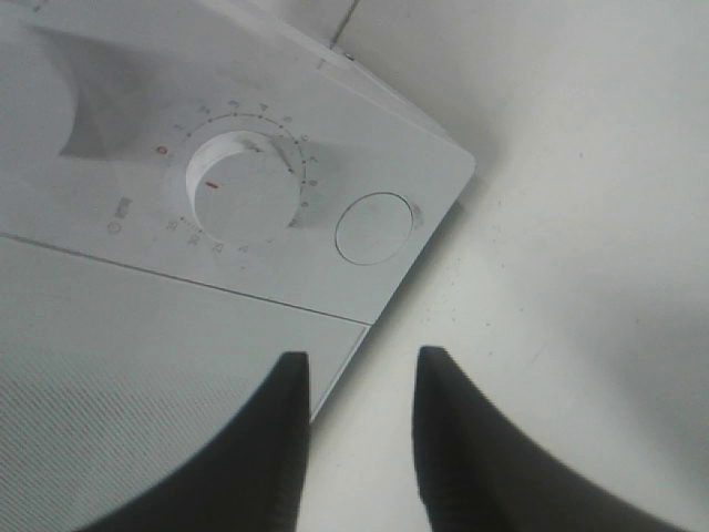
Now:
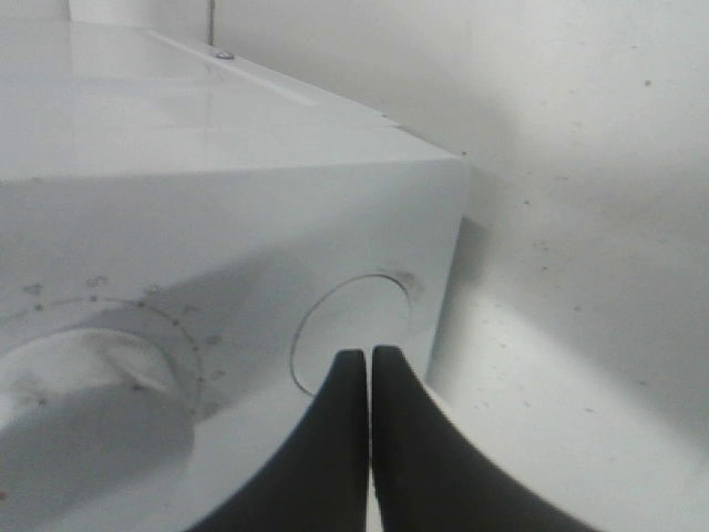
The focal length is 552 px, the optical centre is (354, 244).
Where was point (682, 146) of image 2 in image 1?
[585, 191]
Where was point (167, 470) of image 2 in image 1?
[273, 225]
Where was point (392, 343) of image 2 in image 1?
[392, 246]
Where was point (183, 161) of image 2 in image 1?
[344, 87]
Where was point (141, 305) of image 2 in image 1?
[296, 142]
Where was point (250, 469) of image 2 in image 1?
[288, 273]
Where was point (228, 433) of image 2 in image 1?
[290, 242]
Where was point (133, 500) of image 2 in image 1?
[252, 231]
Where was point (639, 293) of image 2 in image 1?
[536, 261]
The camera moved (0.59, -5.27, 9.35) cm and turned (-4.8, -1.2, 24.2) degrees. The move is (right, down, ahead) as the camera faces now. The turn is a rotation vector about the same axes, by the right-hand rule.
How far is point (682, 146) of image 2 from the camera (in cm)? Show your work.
Match in image 1: (585, 191)
Lens distortion: small
Without the rotation = (585, 191) rotated by (4.8, 1.2, -24.2) degrees = (550, 49)
Parallax in x = 550 - 682 = -132 px
Pixels from centre = 550 - 354 = 196 px
Depth = (focal length × move right - pixels from centre × move ahead) / parallax = (552 × 0.59 - 196 × 9.35) / (-132) = (325.68 - 1832.6) / (-132) = -1506.92 / (-132) = 11.4 cm
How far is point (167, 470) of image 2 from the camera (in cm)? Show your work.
Match in image 1: (273, 225)
Lens distortion: small
Without the rotation = (273, 225) rotated by (4.8, 1.2, -24.2) degrees = (274, 213)
Parallax in y = 213 - 470 = -257 px
Pixels from centre = 213 - 244 = -31 px
Depth = (focal length × move down - pixels from centre × move ahead) / parallax = (552 × (-5.27) - (-31) × 9.35) / (-257) = (-2909.04 - (-289.85)) / (-257) = -2619.19 / (-257) = 10.2 cm
